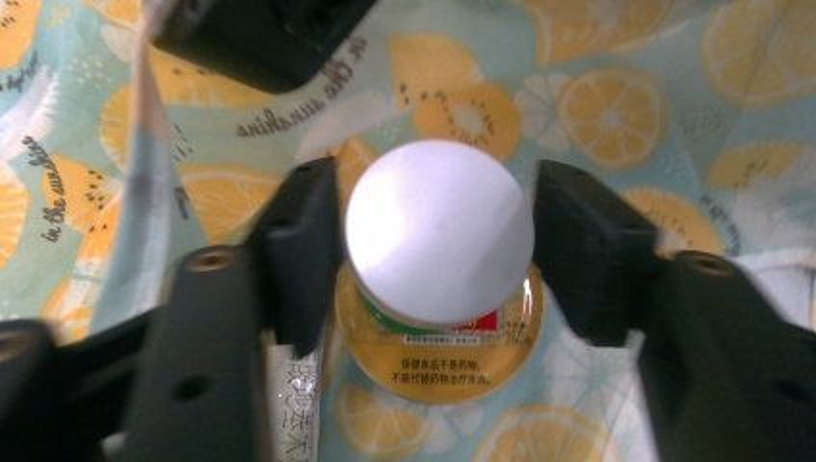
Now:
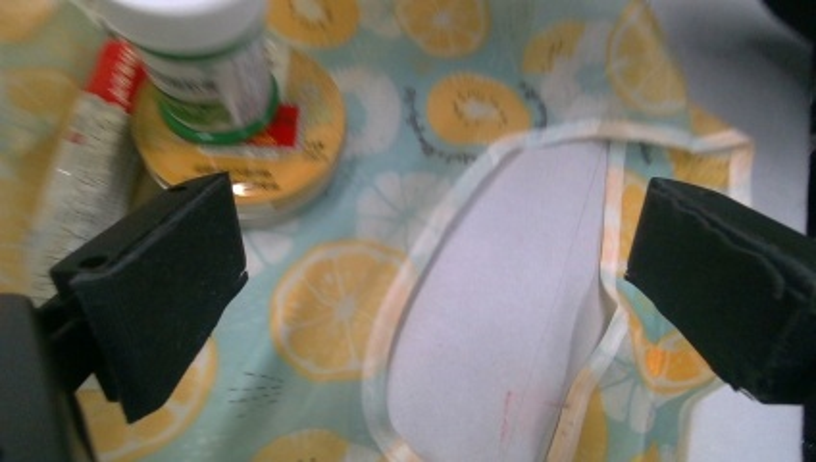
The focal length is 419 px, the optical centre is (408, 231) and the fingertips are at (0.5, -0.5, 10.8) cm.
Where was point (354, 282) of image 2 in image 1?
[548, 455]
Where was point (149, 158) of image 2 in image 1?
[358, 354]
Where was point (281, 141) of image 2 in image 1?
[484, 327]
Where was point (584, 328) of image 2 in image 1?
out of view
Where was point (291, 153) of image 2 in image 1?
[493, 335]
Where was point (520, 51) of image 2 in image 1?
[706, 161]
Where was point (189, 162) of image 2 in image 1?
[396, 357]
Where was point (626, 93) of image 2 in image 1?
out of view
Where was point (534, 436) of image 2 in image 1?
out of view
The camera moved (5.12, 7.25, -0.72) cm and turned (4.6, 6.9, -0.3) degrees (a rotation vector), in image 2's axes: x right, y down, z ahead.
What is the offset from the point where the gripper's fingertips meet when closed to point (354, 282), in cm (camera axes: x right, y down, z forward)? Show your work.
Match in image 1: (548, 455)
Lens distortion: small
Without the rotation = (548, 455) rotated by (-4.6, -6.9, 0.3) degrees = (498, 493)
Shift in y = 493 - 282 = 211 px
Pixels from centre = 493 - 231 = 262 px
Depth = (focal length · move down - pixels from centre · move ahead) / shift = (419 · 7.25 - 262 · (-0.72)) / 211 = (3037.75 - (-188.64)) / 211 = 3226.39 / 211 = 15.3 cm
Right of the camera = (x - centre x) · depth / focal length = (354 - 408) · 15.3 / 419 = -2.0 cm
Down from the camera = (y - centre y) · depth / focal length = (282 - 231) · 15.3 / 419 = 1.9 cm
Offset = (right, down, depth) - fingertips = (-2.0, 1.9, 15.3) - (0.5, -0.5, 10.8) = (-2.5, 2.4, 4.5) cm
Between the fingers? no
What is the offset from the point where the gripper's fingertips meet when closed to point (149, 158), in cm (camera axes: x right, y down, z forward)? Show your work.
Match in image 1: (358, 354)
Lens distortion: small
Without the rotation = (358, 354) rotated by (-4.6, -6.9, 0.3) degrees = (303, 394)
Shift in y = 394 - 158 = 236 px
Pixels from centre = 394 - 231 = 163 px
Depth = (focal length · move down - pixels from centre · move ahead) / shift = (419 · 7.25 - 163 · (-0.72)) / 236 = (3037.75 - (-117.36)) / 236 = 3155.11 / 236 = 13.4 cm
Right of the camera = (x - centre x) · depth / focal length = (149 - 408) · 13.4 / 419 = -8.3 cm
Down from the camera = (y - centre y) · depth / focal length = (158 - 231) · 13.4 / 419 = -2.3 cm
Offset = (right, down, depth) - fingertips = (-8.3, -2.3, 13.4) - (0.5, -0.5, 10.8) = (-8.8, -1.8, 2.6) cm
Between the fingers? no
